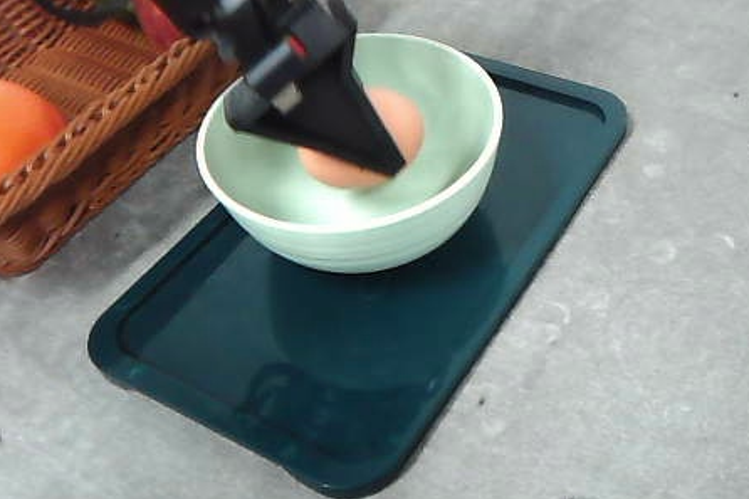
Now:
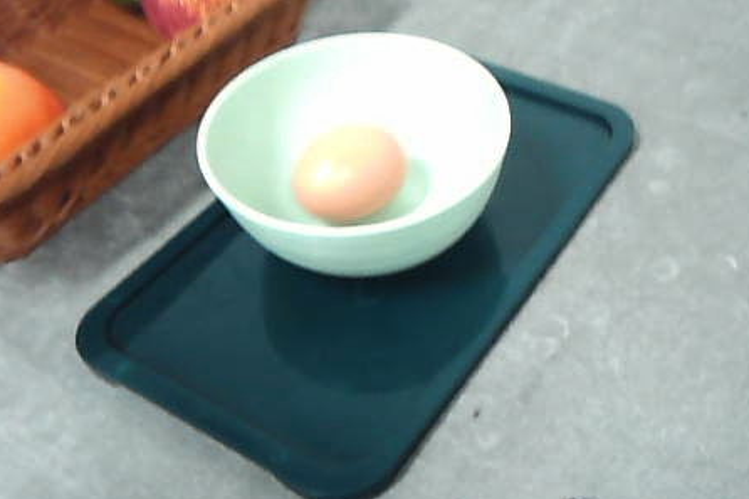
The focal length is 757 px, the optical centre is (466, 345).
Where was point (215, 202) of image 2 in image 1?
[218, 206]
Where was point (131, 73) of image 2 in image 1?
[130, 83]
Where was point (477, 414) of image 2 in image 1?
[483, 401]
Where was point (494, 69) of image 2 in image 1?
[484, 62]
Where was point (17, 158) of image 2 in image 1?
[22, 172]
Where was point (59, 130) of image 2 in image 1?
[62, 142]
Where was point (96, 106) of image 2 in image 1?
[97, 118]
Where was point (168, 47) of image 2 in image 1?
[165, 57]
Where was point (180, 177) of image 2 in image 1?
[182, 184]
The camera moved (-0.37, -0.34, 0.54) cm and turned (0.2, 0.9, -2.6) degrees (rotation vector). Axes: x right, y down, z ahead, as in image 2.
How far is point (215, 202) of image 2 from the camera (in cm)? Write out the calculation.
In image 1: (218, 206)
Lens distortion: small
With the camera's turn undone = (218, 206) rotated by (-0.2, -0.9, 2.6) degrees = (211, 197)
Parallax in y = 197 − 202 = -5 px, too small to triangulate
Depth by eye ≈ 38.8 cm
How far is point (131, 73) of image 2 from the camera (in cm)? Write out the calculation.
In image 1: (130, 83)
Lens distortion: small
With the camera's turn undone = (130, 83) rotated by (-0.2, -0.9, 2.6) degrees = (128, 69)
Parallax in y = 69 − 73 = -4 px, too small to triangulate
Depth by eye ≈ 35.8 cm
